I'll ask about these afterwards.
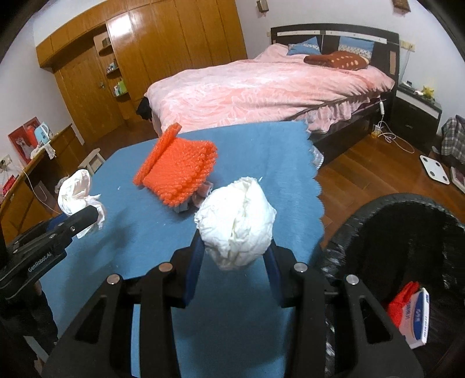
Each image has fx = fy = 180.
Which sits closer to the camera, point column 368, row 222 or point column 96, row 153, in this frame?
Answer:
point column 368, row 222
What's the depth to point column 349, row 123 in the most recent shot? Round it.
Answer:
33 in
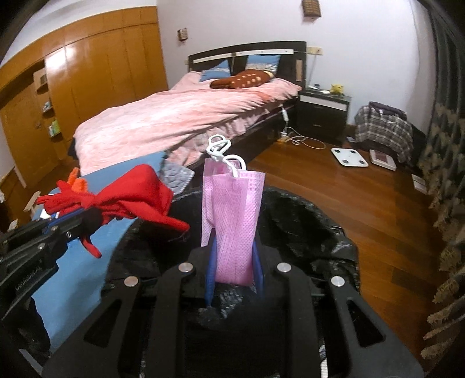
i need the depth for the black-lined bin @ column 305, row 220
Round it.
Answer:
10 in
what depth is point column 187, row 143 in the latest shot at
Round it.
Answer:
34 in
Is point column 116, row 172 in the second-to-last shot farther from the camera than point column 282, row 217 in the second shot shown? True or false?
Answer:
true
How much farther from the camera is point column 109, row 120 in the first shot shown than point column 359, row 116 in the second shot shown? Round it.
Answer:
54 in
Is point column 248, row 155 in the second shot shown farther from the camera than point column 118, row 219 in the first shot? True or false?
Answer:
true
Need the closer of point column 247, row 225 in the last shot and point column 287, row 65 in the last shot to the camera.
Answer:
point column 247, row 225 in the last shot
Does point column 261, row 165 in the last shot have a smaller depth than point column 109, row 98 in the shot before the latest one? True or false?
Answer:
true
